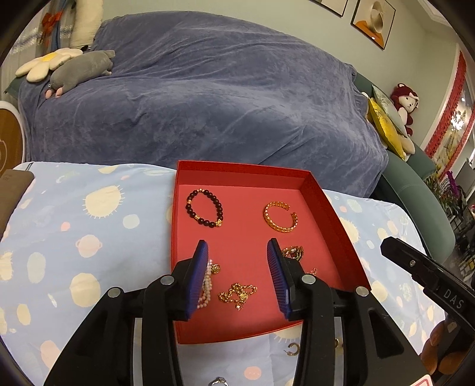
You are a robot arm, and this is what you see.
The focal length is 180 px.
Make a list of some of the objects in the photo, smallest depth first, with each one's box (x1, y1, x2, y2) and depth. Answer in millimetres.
1. white pearl bracelet: [197, 260, 213, 309]; 180 mm
2. gold chain necklace: [218, 283, 257, 310]; 201 mm
3. gold bangle: [281, 246, 304, 261]; 244 mm
4. red box: [171, 161, 370, 344]; 248 mm
5. black bead bracelet: [185, 189, 223, 228]; 254 mm
6. gold bangle: [263, 201, 298, 233]; 314 mm
7. yellow pillow: [369, 98, 405, 160]; 942 mm

